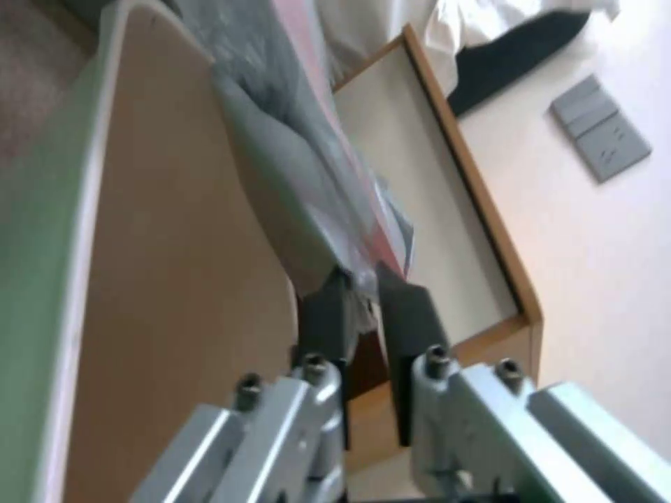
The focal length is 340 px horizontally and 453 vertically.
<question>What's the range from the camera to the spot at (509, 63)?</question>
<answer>74.4 centimeters.</answer>
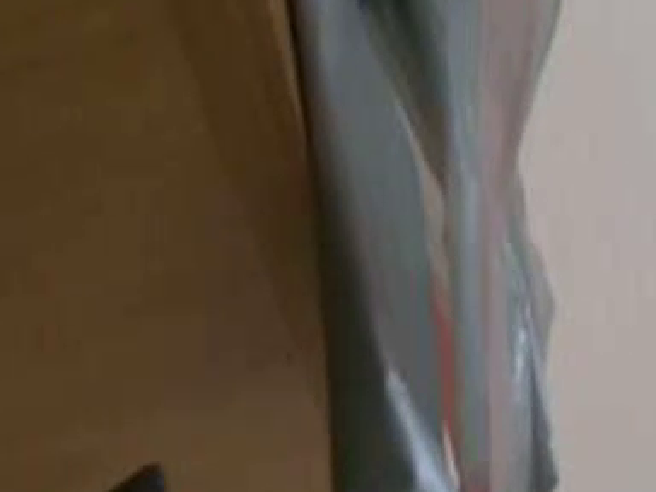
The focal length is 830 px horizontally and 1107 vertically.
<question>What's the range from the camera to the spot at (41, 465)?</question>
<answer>22.0 centimeters.</answer>
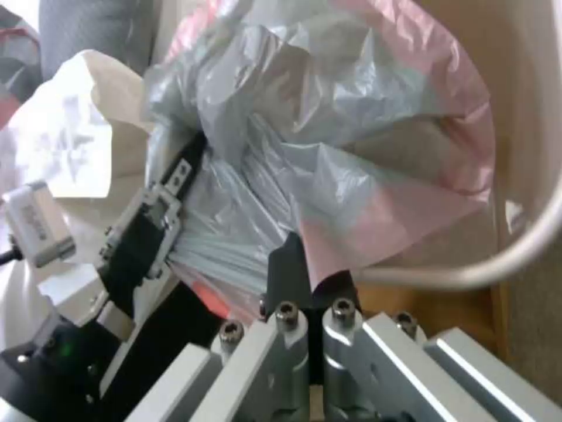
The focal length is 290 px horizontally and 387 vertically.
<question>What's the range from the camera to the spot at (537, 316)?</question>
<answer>53.9 centimeters.</answer>
